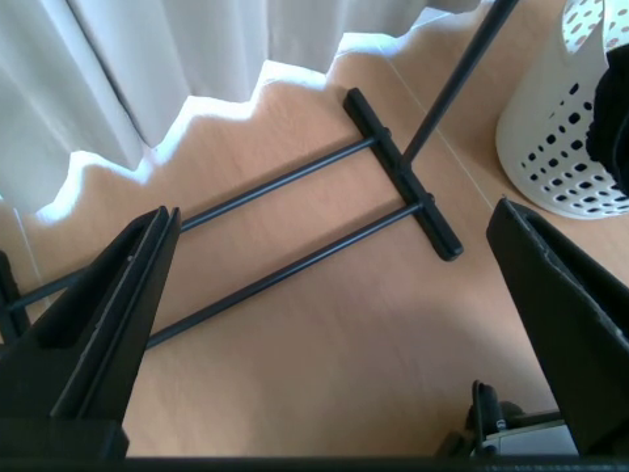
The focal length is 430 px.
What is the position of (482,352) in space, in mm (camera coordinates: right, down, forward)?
(302, 209, 782)

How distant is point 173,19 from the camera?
65.4 centimetres

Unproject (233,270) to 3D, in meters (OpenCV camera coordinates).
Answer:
(-0.151, 0.064, 0.795)

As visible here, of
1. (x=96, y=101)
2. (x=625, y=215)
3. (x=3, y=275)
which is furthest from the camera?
(x=625, y=215)

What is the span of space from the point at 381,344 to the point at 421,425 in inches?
5.79

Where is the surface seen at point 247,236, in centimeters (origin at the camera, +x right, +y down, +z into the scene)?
(-13.1, 0.0, 81.8)

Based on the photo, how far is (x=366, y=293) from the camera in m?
0.80

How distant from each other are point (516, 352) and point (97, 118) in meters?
0.82

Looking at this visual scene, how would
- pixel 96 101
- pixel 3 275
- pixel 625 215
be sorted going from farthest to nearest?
pixel 625 215
pixel 3 275
pixel 96 101

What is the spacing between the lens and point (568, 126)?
0.70 metres

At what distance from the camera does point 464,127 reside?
0.94 meters

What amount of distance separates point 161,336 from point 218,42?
500 millimetres

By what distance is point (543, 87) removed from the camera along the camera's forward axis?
0.72m

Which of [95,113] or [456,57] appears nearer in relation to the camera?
[95,113]

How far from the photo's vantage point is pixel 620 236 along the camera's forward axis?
35.17 inches

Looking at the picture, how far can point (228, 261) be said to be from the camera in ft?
2.62

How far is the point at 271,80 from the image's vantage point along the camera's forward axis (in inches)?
36.77

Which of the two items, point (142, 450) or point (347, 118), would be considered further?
point (347, 118)

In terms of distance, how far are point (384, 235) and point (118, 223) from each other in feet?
1.68

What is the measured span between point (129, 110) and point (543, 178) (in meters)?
0.75

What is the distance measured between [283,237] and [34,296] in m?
0.45

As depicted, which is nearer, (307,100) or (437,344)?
(437,344)

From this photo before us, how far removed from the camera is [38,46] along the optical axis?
525 mm
